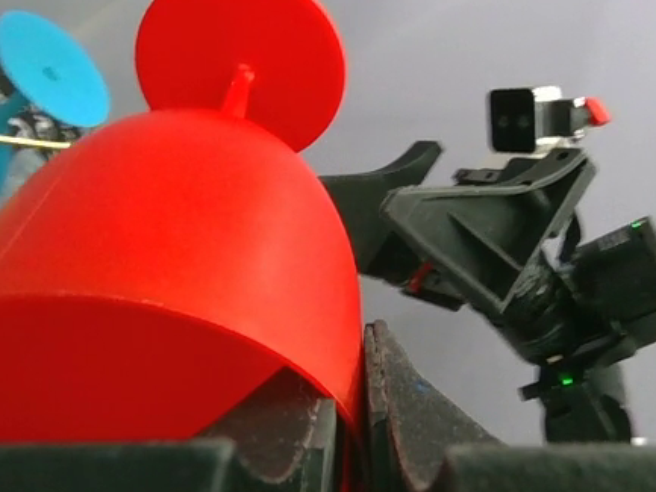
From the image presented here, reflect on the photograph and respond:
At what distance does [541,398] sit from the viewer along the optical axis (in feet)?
1.38

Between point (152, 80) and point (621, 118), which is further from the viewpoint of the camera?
point (621, 118)

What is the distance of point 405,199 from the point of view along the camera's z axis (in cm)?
29.8

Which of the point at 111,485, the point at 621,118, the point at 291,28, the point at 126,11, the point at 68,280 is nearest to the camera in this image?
the point at 111,485

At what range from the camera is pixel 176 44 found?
172mm

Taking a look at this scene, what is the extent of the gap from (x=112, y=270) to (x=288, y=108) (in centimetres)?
9.3

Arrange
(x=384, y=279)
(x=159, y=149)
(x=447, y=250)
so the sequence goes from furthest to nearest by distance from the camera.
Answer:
1. (x=384, y=279)
2. (x=447, y=250)
3. (x=159, y=149)

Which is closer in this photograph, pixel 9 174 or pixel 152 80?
pixel 152 80

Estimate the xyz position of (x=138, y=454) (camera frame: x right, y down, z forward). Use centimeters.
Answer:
(-1.0, 1.1, 3.4)

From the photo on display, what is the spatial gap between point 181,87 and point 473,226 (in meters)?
0.18

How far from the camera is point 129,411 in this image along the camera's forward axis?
4.05 inches

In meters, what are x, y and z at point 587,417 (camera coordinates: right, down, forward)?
(0.163, 0.108, 0.401)

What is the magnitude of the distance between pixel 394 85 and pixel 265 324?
27.44 inches

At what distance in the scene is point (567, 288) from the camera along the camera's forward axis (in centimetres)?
40.4

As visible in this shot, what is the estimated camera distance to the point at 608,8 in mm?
643

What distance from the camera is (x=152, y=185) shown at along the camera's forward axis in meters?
0.11

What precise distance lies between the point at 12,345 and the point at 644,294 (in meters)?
0.37

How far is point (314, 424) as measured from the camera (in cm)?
8.6

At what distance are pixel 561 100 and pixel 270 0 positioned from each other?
28.4 cm

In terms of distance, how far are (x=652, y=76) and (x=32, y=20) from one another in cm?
55.6

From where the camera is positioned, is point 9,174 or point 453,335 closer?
point 9,174

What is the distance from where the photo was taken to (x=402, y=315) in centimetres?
81.4

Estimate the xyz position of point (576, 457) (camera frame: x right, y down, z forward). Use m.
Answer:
(0.013, 0.011, 0.033)
